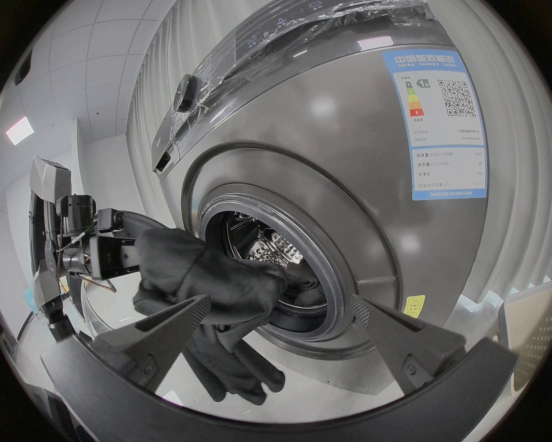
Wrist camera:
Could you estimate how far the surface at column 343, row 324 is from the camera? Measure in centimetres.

~17.9cm

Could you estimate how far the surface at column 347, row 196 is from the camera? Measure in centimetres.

~11.6cm

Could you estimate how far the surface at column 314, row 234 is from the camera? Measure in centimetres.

~15.5cm

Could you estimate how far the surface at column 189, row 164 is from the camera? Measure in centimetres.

~22.3cm

